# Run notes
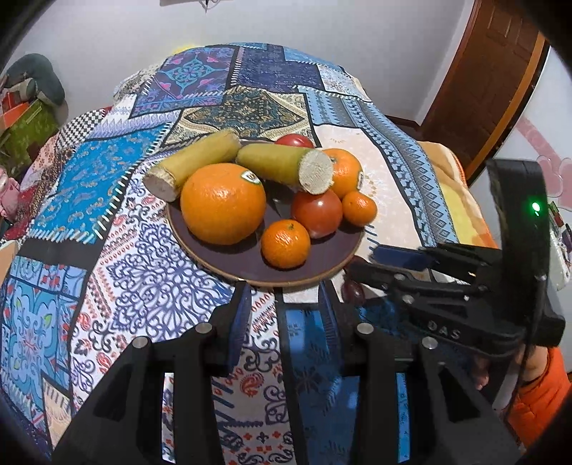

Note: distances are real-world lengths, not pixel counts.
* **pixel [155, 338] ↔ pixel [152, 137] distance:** 31 cm
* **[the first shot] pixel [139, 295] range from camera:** 13 cm
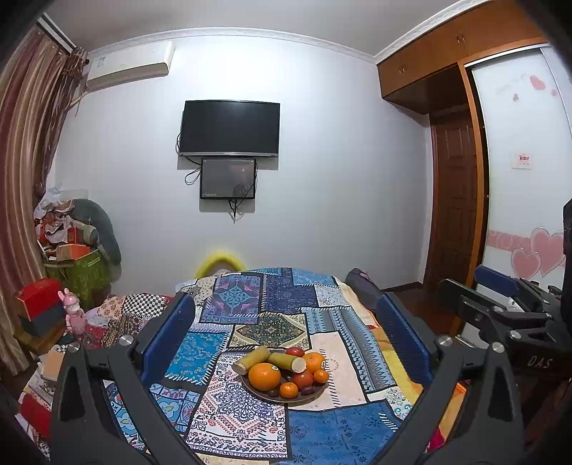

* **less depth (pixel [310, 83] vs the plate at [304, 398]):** The plate at [304, 398]
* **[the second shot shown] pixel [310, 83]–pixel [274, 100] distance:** 38 cm
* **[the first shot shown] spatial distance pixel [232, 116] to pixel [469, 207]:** 42 cm
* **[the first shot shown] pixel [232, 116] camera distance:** 31 cm
